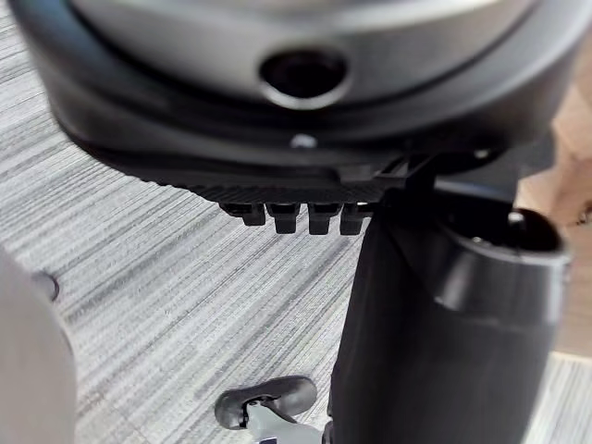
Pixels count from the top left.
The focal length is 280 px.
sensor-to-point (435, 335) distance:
4.8 cm
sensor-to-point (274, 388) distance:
54.1 cm
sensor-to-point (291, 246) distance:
59.9 cm
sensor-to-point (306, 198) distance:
8.4 cm
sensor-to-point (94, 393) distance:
45.4 cm
